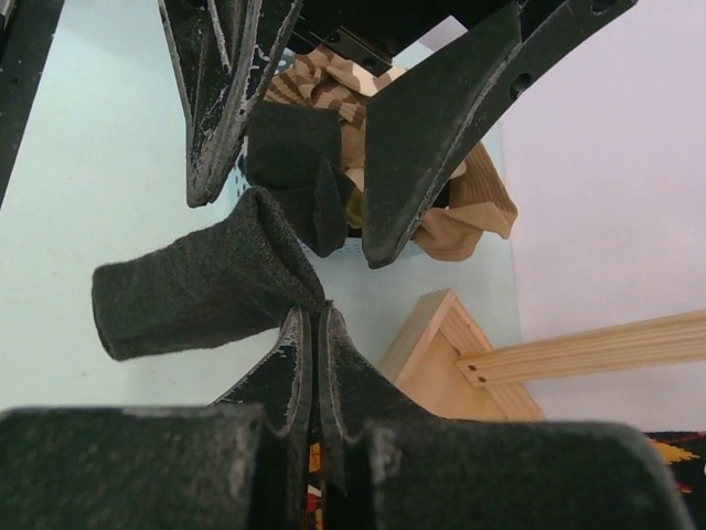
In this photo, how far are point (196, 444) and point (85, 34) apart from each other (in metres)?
0.544

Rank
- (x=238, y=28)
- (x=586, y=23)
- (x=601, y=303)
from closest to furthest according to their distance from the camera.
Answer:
(x=238, y=28) < (x=586, y=23) < (x=601, y=303)

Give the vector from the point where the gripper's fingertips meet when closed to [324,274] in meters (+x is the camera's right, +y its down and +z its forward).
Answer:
(-0.022, -0.006, 0.408)

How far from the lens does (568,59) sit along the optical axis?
2.685 feet

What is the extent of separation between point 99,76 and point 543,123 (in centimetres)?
69.0

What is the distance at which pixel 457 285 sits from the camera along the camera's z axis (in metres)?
0.706

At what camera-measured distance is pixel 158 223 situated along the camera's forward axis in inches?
17.53

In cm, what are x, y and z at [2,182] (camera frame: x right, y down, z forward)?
(-29.1, -6.8, 37.3)

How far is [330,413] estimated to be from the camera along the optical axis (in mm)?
72

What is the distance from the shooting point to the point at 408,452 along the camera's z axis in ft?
0.105

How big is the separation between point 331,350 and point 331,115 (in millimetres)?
347

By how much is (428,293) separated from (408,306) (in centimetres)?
4.7

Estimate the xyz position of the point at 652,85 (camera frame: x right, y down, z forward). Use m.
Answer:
(0.424, -0.255, 0.700)

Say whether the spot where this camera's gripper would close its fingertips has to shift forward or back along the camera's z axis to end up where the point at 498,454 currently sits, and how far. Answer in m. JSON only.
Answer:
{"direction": "back", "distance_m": 0.116}

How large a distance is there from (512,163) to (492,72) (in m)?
0.747

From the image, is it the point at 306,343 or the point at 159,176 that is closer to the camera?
the point at 306,343

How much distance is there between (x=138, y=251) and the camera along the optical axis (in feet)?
1.400

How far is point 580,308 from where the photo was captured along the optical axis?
70.7 cm

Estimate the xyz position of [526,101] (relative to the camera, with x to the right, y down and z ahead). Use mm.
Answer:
(309, -293, 870)

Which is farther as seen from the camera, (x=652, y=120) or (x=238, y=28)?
(x=652, y=120)

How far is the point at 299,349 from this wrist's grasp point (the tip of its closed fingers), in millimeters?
44

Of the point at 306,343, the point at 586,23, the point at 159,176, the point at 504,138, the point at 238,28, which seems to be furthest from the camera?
the point at 504,138

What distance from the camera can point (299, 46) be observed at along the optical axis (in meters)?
0.184

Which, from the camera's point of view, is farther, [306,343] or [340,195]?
[340,195]

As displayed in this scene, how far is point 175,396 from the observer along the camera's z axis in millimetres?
415

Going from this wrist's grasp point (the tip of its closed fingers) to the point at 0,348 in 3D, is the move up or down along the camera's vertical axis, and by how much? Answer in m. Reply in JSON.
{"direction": "down", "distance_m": 0.047}

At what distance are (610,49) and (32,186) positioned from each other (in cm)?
81.7
